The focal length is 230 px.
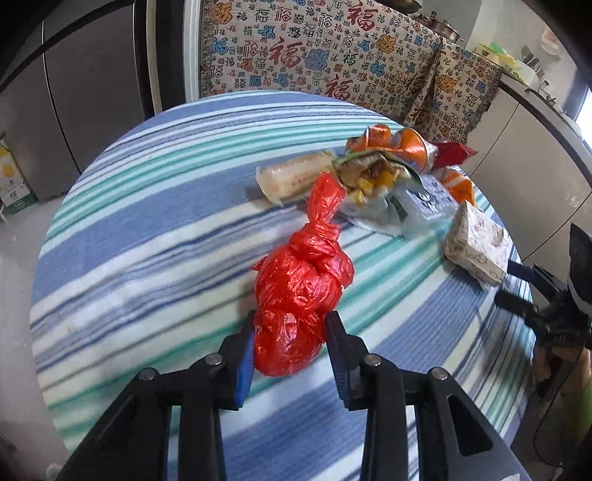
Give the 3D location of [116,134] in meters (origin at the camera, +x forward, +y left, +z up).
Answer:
(0.611, 0.715, 0.487)

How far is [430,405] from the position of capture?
0.053m

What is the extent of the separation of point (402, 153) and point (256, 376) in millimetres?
208

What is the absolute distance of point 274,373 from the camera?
0.104 metres

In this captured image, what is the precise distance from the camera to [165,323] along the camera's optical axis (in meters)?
0.124

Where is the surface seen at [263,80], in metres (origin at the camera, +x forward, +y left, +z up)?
(0.662, 0.108, 0.654)

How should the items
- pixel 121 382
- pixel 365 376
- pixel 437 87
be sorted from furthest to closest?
1. pixel 437 87
2. pixel 121 382
3. pixel 365 376

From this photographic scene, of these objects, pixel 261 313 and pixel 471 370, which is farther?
pixel 471 370

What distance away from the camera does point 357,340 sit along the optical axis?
3.48 inches

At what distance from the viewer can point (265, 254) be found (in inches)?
6.40

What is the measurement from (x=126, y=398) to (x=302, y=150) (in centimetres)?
26.7

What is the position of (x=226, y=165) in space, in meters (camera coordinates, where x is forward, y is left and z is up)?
(0.210, 0.067, 0.091)

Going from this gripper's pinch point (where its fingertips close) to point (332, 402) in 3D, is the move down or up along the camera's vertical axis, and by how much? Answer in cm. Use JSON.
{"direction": "down", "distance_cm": 5.7}

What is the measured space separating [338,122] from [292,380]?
0.352 metres

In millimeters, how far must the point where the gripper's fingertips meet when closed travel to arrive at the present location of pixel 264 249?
55

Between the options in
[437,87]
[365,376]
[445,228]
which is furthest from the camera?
[437,87]

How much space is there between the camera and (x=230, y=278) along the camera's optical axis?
0.149 m

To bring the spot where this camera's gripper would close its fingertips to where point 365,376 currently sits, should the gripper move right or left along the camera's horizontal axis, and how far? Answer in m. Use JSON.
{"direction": "right", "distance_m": 0.026}

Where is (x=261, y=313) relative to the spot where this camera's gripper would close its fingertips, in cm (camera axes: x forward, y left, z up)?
(-2.0, 1.6, 0.5)

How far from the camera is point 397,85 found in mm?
732

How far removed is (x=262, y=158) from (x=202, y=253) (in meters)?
0.126

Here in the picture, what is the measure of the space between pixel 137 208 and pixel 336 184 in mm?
170

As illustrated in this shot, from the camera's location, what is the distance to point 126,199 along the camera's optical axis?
0.169 metres

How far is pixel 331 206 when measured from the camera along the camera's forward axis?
5.44 inches

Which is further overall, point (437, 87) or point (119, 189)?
point (437, 87)

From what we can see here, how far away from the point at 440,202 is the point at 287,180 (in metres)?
0.156

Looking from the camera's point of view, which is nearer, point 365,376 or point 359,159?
point 365,376
